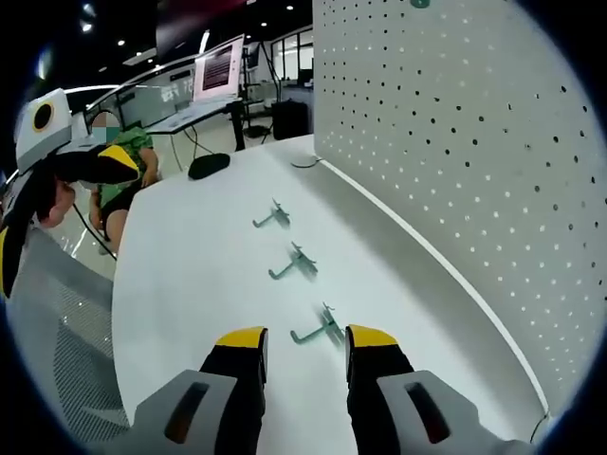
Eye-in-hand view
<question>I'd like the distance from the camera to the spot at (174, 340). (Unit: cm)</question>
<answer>15.1 centimeters</answer>
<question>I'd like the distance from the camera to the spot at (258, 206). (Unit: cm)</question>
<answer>29.5 centimeters</answer>
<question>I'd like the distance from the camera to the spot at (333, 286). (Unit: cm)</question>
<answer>20.1 centimeters</answer>
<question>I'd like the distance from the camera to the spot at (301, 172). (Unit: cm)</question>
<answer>36.7 centimeters</answer>
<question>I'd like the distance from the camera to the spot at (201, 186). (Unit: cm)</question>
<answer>34.6 centimeters</answer>
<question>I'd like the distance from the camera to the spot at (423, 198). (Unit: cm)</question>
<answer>21.1 centimeters</answer>
